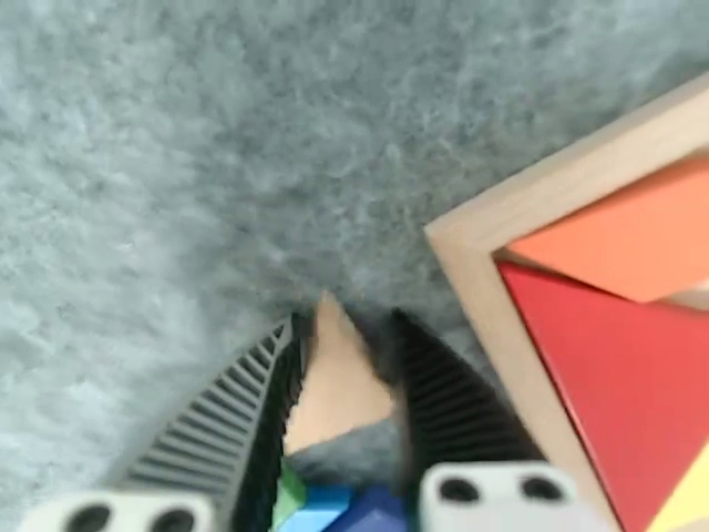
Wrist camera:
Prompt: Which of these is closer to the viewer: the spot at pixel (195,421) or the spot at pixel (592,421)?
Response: Measured from the camera, the closer of the spot at pixel (195,421) and the spot at pixel (592,421) is the spot at pixel (195,421).

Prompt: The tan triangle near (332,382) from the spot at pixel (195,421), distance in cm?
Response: The tan triangle near (332,382) and the spot at pixel (195,421) sit about 3.4 centimeters from each other.

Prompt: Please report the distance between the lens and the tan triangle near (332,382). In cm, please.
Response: The tan triangle near (332,382) has a depth from the camera of 11.2 centimeters.

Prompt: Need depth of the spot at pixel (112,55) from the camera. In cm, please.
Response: From where the picture was taken, the spot at pixel (112,55) is about 9.4 centimeters away.

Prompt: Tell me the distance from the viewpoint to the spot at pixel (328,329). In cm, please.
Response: The estimated depth of the spot at pixel (328,329) from the camera is 11.0 centimeters.

